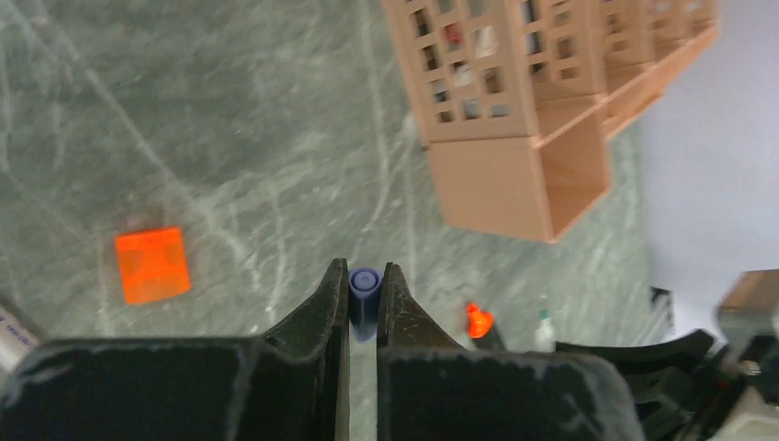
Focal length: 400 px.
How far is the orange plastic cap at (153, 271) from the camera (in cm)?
17.7
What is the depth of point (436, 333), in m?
0.081
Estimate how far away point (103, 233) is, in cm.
17.5
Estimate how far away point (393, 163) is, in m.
0.270
